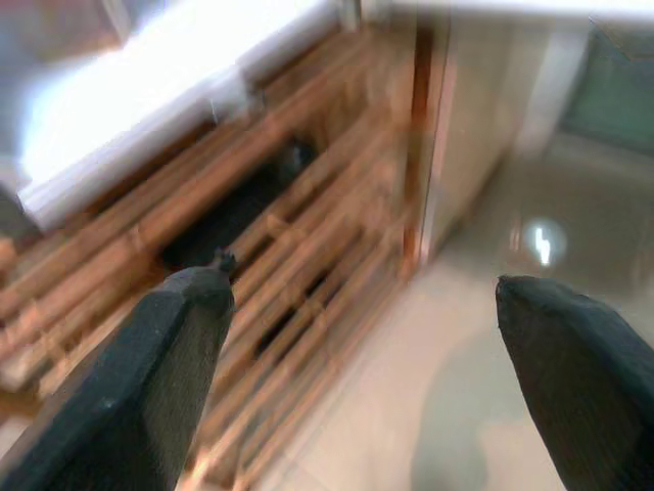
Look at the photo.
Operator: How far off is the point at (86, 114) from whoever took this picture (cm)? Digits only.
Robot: 27.5
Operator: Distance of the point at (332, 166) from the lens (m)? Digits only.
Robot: 0.527
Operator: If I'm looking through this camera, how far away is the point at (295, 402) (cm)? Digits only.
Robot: 79.4
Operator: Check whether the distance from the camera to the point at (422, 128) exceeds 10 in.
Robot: Yes.
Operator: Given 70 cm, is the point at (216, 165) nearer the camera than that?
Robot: Yes.
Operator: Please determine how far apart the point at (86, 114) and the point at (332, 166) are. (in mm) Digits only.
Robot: 301
